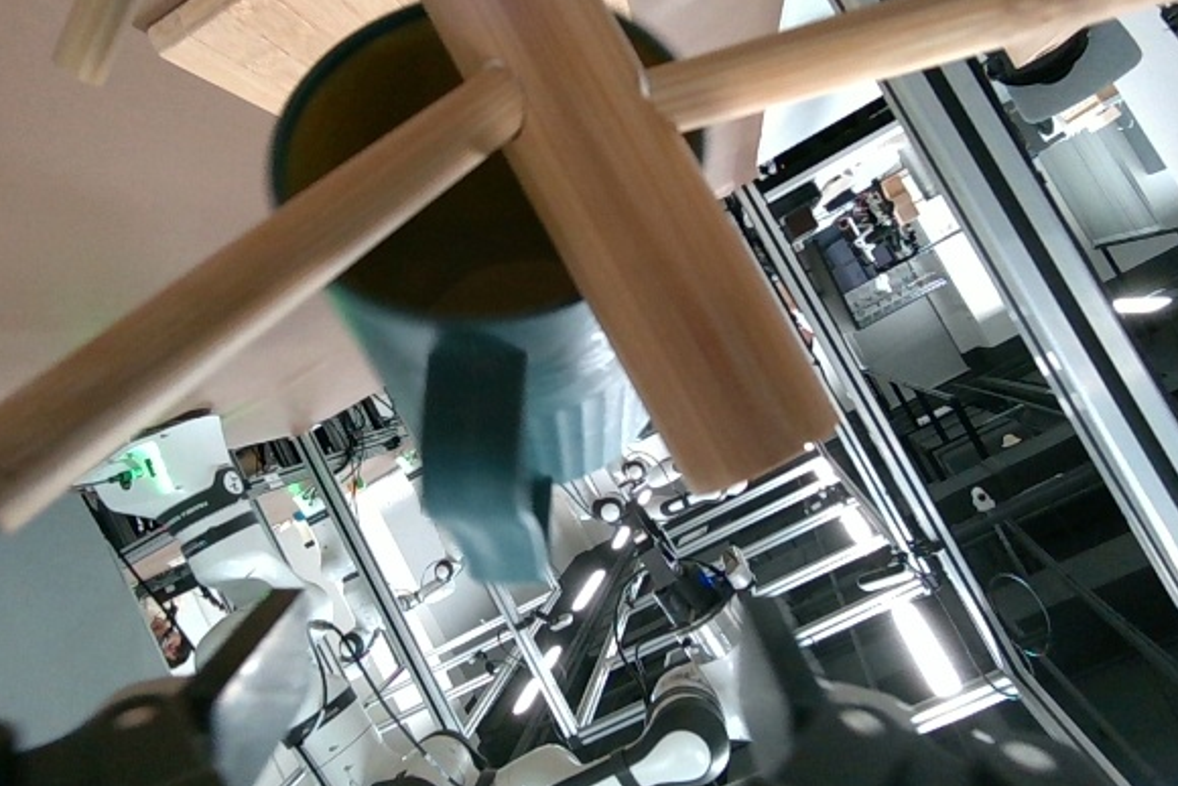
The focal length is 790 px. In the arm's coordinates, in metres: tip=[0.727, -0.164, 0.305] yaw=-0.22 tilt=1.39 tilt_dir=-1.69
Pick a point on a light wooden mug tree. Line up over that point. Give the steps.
Light wooden mug tree: pixel (557, 92)
Going straight down, the gripper lands: above the picture
Offset right in the picture ~ 0.052 m
Offset up in the picture ~ 0.065 m, ignoring height (the point only appears below the landing spot because of the viewpoint)
Picture right, in the arm's axes = (cos(yaw), sin(yaw)) = (cos(-0.22), sin(-0.22)) = (0.976, -0.218)
Picture up, in the arm's axes = (-sin(yaw), cos(yaw)) = (0.218, 0.976)
Move = offset right * picture right + offset up * picture up = 0.052 * (0.976, -0.218) + 0.065 * (0.218, 0.976) = (0.065, 0.052) m
Target = tip + move = (0.727, -0.164) + (0.065, 0.052) = (0.792, -0.112) m
Length of the move = sqrt(0.065**2 + 0.052**2) = 0.083 m
Lined up before moving (within 0.02 m)? 0.083 >= 0.02, so no
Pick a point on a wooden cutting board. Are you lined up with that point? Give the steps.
Wooden cutting board: pixel (240, 33)
Going straight down, the gripper lands: above the picture
Offset right in the picture ~ -0.019 m
Offset up in the picture ~ -0.212 m
Picture right, in the arm's axes = (cos(yaw), sin(yaw)) = (cos(-0.22), sin(-0.22)) = (0.976, -0.218)
Picture up, in the arm's axes = (-sin(yaw), cos(yaw)) = (0.218, 0.976)
Move = offset right * picture right + offset up * picture up = -0.019 * (0.976, -0.218) + (-0.212) * (0.218, 0.976) = (-0.065, -0.203) m
Target = tip + move = (0.727, -0.164) + (-0.065, -0.203) = (0.662, -0.367) m
Length of the move = sqrt((-0.065)**2 + (-0.203)**2) = 0.213 m
Lined up (within 0.02 m)? 0.213 >= 0.02, so no
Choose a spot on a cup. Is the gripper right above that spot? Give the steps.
Cup: pixel (490, 352)
Going straight down, the gripper lands: above the picture
Offset right in the picture ~ 0.025 m
Offset up in the picture ~ 0.044 m, ignoring height (the point only appears below the landing spot because of the viewpoint)
Picture right, in the arm's axes = (cos(yaw), sin(yaw)) = (cos(-0.22), sin(-0.22)) = (0.976, -0.218)
Picture up, in the arm's axes = (-sin(yaw), cos(yaw)) = (0.218, 0.976)
Move = offset right * picture right + offset up * picture up = 0.025 * (0.976, -0.218) + 0.044 * (0.218, 0.976) = (0.034, 0.037) m
Target = tip + move = (0.727, -0.164) + (0.034, 0.037) = (0.761, -0.127) m
Length of the move = sqrt(0.034**2 + 0.037**2) = 0.050 m
Lined up (within 0.02 m)? 0.050 >= 0.02, so no
